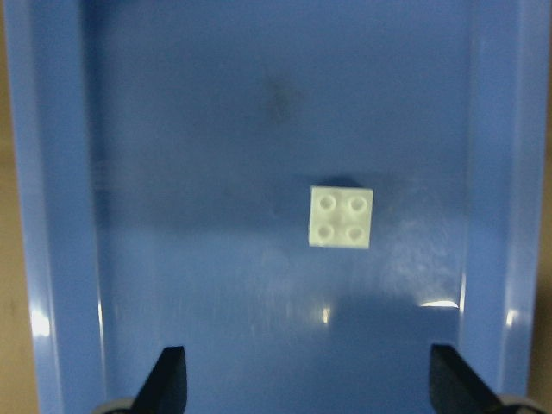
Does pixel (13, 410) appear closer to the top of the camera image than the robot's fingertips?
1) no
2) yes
1) no
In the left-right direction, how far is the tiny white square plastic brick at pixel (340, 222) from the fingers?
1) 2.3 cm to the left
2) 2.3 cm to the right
2) 2.3 cm to the right
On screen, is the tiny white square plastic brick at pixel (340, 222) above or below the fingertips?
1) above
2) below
1) above
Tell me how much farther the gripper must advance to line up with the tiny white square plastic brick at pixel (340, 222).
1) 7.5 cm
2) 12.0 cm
1) 7.5 cm
